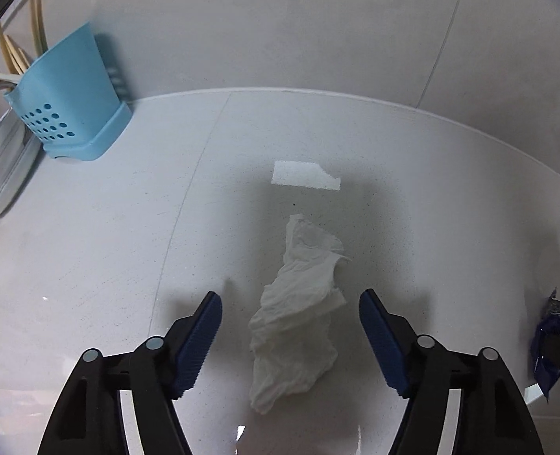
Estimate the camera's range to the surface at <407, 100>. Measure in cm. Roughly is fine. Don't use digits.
Twenty centimetres.
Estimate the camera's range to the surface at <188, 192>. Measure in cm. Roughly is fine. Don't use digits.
Seventeen centimetres.
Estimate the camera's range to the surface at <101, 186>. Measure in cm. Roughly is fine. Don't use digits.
Eighteen centimetres.
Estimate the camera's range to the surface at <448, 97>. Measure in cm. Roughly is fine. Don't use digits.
Eighteen centimetres.
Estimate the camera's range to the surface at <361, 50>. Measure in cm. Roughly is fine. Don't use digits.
Sixteen centimetres.
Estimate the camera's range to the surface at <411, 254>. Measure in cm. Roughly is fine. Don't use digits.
Fourteen centimetres.
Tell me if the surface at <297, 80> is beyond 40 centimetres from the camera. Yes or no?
No.
